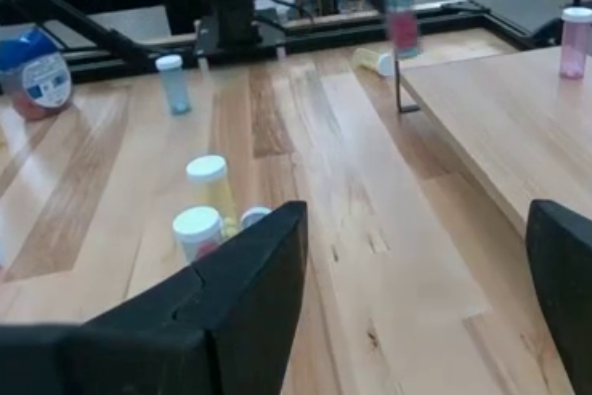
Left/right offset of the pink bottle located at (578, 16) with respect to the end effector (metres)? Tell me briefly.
That's 0.172 m to the right.

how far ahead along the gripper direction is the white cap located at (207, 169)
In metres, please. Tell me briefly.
Around 0.222 m to go.

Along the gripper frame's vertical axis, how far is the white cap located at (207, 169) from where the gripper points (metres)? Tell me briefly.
You'd move 0.089 m down.

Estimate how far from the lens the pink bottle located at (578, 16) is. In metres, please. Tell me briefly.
Maybe 0.459 m.

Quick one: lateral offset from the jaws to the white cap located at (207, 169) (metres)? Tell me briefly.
Should be 0.122 m to the left.

